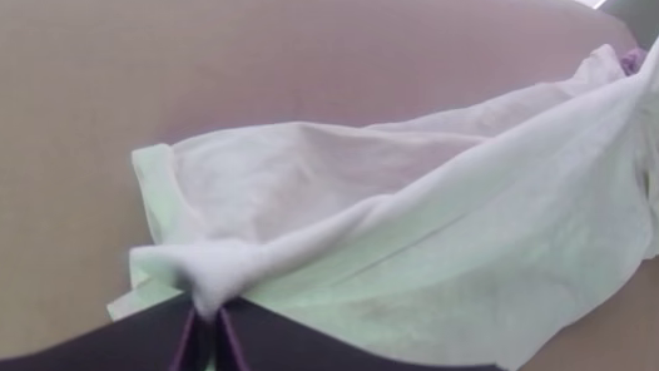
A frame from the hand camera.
Where along the depth axis is the spot at (125,340), counting from the camera in cm? Say it as you would aloud. Six centimetres.
How far does the spot at (167,171) lie from the point of view of this shot in cm? Say it as you would aloud. Twenty-two centimetres.
Please report the distance between the lens and the spot at (412,152). I need it in cm. Say it as you would aloud. Twenty-eight centimetres.
The spot at (411,11) closer than 24 centimetres to the lens? Nope.
